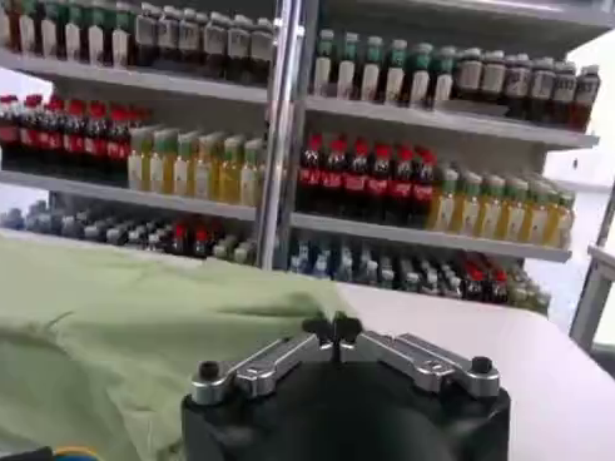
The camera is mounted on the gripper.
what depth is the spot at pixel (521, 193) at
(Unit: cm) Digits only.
126.2
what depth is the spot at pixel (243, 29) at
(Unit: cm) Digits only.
126.1
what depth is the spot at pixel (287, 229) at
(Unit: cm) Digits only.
130.4
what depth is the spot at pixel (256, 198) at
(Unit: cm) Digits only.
131.4
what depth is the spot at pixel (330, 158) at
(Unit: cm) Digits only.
129.4
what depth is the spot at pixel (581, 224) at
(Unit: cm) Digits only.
172.9
